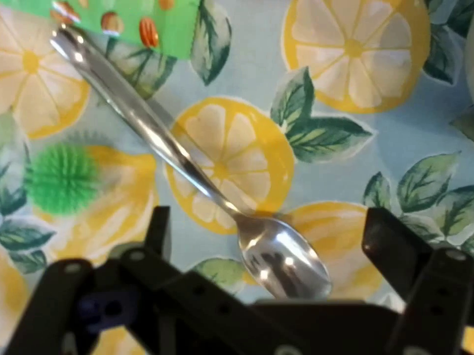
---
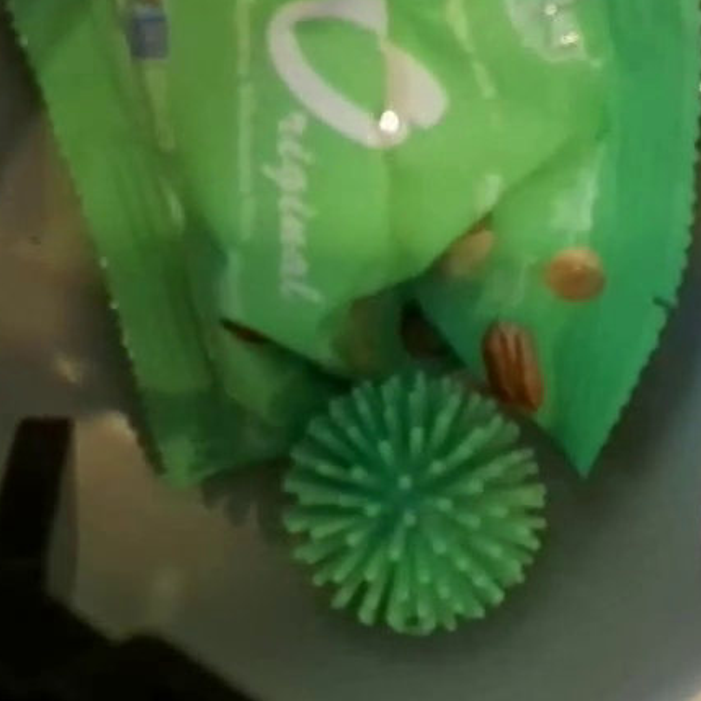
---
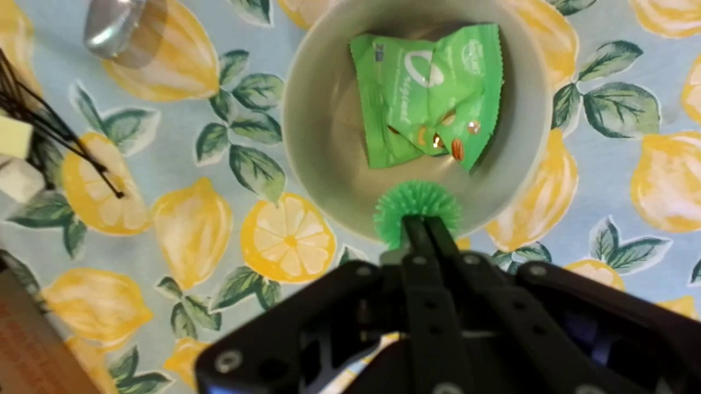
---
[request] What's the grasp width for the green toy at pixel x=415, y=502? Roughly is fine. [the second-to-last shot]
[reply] Looks like 4cm.
